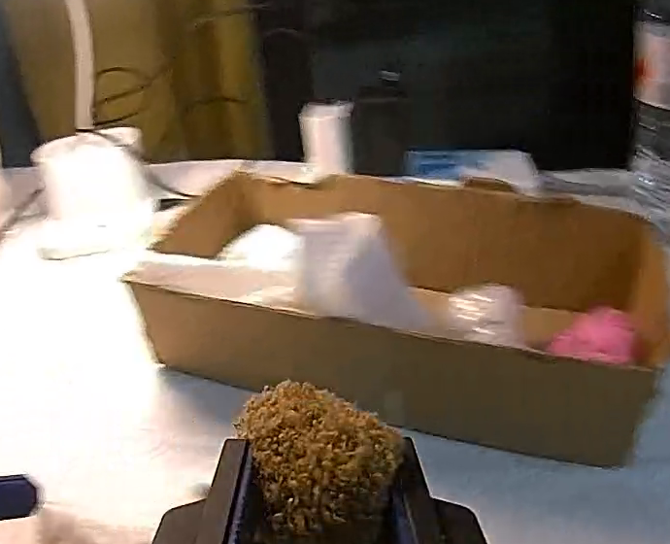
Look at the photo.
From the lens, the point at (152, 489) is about 10.0 inches away.
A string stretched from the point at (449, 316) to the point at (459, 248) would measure 2.4 inches.
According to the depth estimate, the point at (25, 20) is 21.5 inches from the camera.
